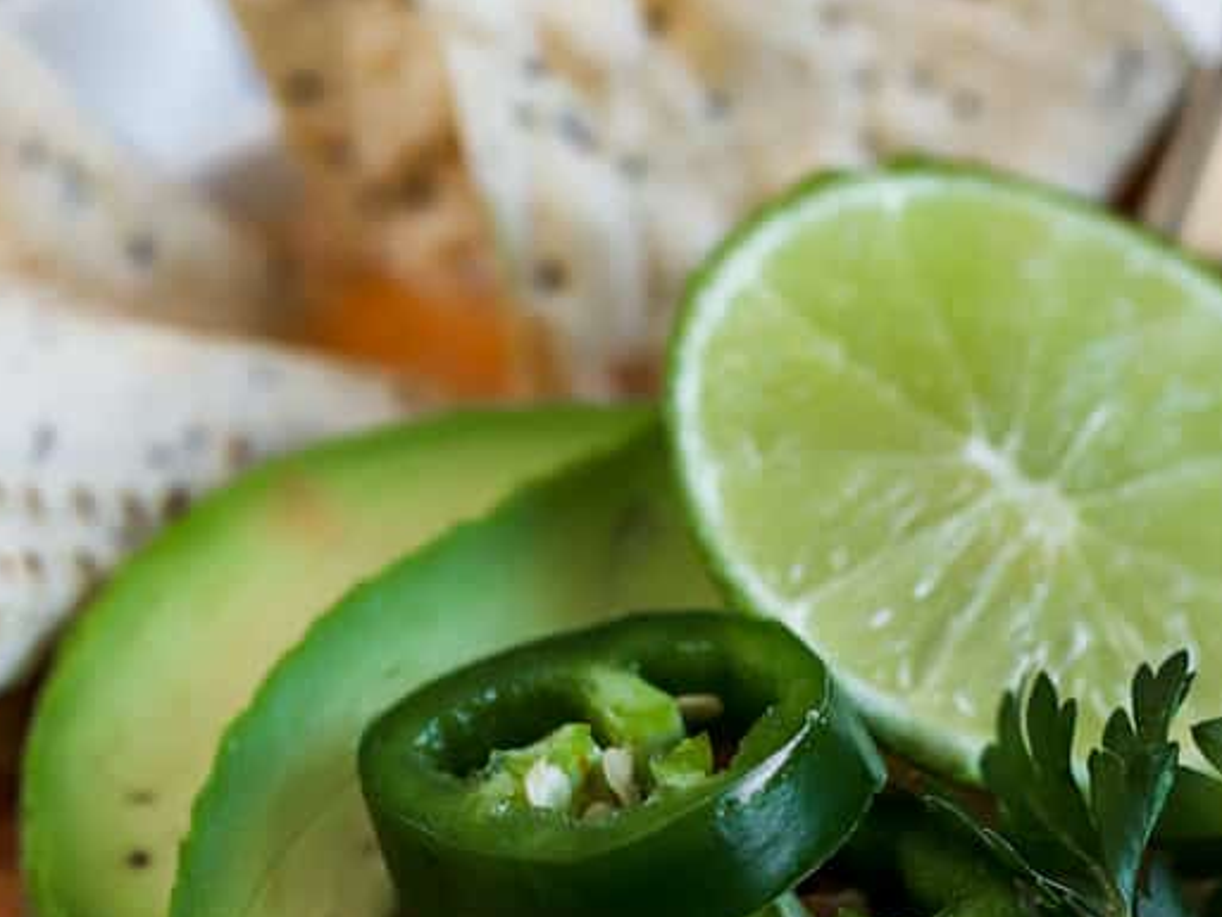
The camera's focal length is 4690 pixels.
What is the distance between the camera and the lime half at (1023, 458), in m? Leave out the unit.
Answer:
0.330
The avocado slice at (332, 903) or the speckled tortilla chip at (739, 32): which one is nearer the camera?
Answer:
avocado slice
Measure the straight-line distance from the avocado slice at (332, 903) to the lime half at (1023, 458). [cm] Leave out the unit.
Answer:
6.2
